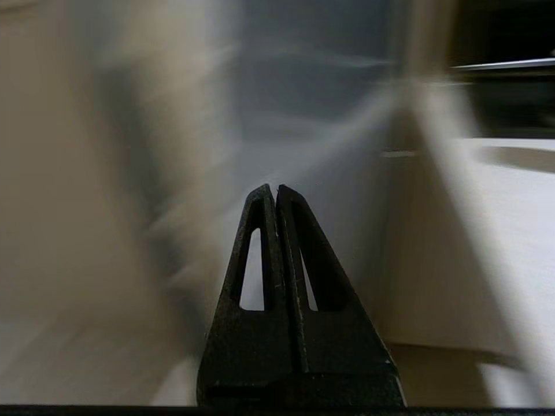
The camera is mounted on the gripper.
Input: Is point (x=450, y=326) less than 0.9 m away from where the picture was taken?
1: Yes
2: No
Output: 2: No
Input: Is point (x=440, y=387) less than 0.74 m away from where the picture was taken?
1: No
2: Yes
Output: 1: No
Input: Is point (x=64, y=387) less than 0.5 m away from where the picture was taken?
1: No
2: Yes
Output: 1: No
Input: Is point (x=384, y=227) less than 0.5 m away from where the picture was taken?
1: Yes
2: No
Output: 2: No
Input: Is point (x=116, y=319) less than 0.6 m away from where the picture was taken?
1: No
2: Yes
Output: 1: No
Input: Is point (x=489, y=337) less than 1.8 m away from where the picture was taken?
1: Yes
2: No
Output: 1: Yes
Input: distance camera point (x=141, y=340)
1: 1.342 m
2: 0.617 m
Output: 1: 1.342 m
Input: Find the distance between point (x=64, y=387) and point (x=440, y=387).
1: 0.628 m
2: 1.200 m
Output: 2: 1.200 m
